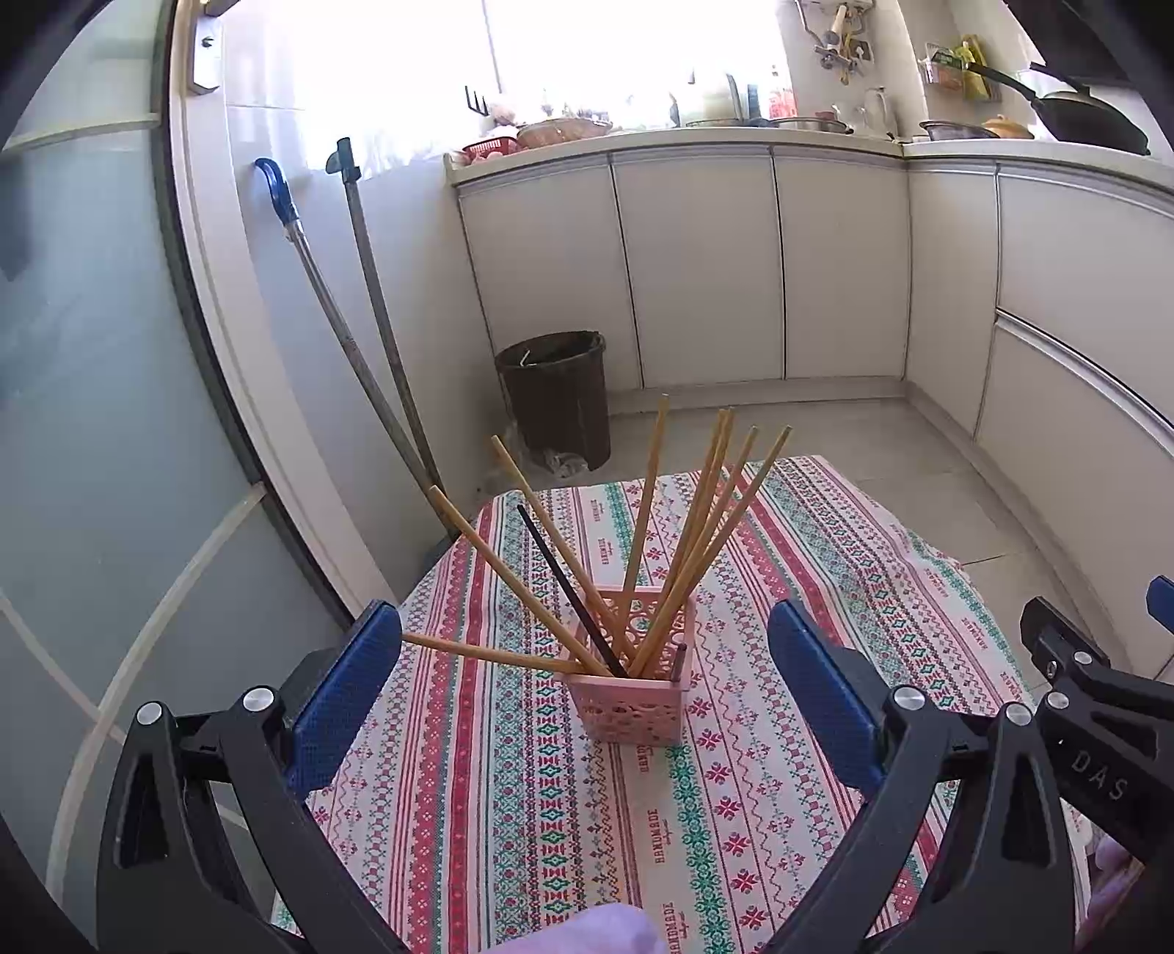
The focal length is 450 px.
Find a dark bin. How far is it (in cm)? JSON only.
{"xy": [552, 376], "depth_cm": 93.5}
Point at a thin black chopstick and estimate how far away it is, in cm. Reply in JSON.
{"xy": [577, 604], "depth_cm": 25.8}
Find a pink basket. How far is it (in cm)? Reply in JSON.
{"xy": [617, 710], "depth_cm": 25.4}
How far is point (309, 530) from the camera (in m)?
0.379
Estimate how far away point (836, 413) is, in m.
1.140
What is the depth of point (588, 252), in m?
1.033
